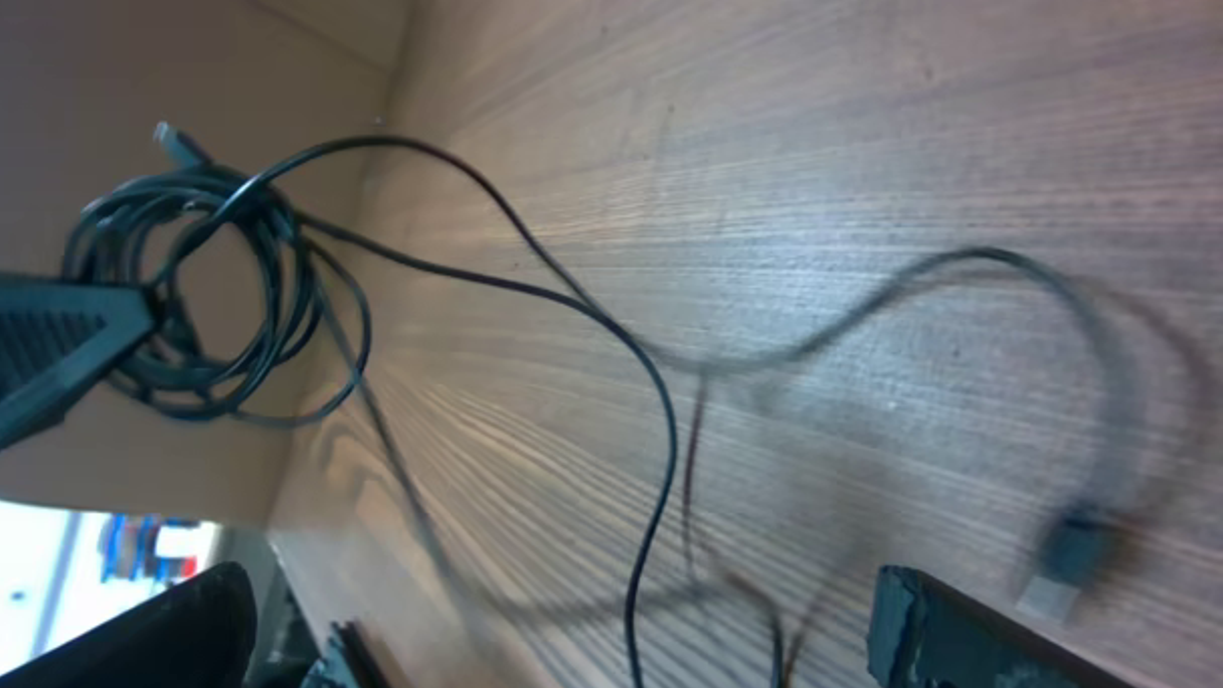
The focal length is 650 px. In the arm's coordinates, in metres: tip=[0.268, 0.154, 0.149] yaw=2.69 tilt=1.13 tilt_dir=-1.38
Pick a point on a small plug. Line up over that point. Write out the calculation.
Small plug: pixel (1073, 552)
Spot straight below the gripper: (1008, 611)
Offset right in the picture ~ 0.020 m
Offset up in the picture ~ 0.015 m
Picture right, in the arm's axes = (cos(yaw), sin(yaw)) = (cos(2.69), sin(2.69)) = (-0.900, 0.436)
Picture up, in the arm's axes = (-sin(yaw), cos(yaw)) = (-0.436, -0.900)
Move = offset right * picture right + offset up * picture up = 0.020 * (-0.900, 0.436) + 0.015 * (-0.436, -0.900) = (-0.025, -0.005) m
Target = tip + move = (0.268, 0.154) + (-0.025, -0.005) = (0.243, 0.149) m
Distance to move = sqrt((-0.025)**2 + (-0.005)**2) = 0.025 m
Lined up before moving (within 0.02 m)? 0.025 >= 0.02, so no
